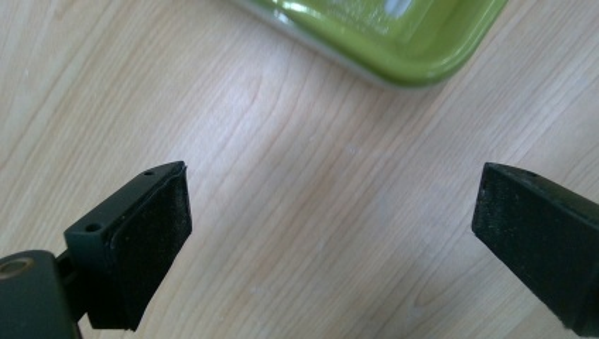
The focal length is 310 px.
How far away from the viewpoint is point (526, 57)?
0.128 meters

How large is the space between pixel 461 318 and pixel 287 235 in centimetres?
9.9

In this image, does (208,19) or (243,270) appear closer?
(208,19)

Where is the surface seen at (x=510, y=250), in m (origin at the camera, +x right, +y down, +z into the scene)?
(0.051, 0.020, 0.073)

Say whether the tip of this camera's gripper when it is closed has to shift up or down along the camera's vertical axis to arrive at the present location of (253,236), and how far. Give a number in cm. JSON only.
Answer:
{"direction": "down", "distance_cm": 2.8}

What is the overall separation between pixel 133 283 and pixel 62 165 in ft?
0.417

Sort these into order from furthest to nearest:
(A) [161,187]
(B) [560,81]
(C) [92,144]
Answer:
(C) [92,144], (B) [560,81], (A) [161,187]

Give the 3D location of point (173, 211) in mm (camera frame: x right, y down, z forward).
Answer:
(-35, 12, 84)

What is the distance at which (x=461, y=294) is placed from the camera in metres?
0.152

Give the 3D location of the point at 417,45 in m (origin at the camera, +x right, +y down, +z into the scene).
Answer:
(0.049, -0.051, 0.126)

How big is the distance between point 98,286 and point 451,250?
0.477 ft

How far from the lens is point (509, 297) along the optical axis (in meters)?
0.151

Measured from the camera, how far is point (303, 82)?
0.454 feet

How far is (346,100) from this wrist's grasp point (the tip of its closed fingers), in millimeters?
47

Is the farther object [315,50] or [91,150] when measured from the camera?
[91,150]

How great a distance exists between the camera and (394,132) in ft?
0.456

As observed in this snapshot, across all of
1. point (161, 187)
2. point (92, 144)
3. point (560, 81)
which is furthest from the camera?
point (92, 144)

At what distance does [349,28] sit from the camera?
93 mm

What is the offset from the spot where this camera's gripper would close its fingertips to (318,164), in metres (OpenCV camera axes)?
(-0.001, -0.009, 0.033)

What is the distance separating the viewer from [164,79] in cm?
14.4

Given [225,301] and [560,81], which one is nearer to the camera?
[560,81]

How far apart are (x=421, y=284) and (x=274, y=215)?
0.268 ft

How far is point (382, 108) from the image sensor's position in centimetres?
13.7

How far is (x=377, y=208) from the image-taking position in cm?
14.7

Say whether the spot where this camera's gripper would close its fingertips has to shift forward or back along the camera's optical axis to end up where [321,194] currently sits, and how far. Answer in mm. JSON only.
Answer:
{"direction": "forward", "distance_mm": 35}

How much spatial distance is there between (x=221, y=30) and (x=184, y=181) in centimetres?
8.1

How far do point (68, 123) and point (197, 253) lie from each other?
9.2 cm
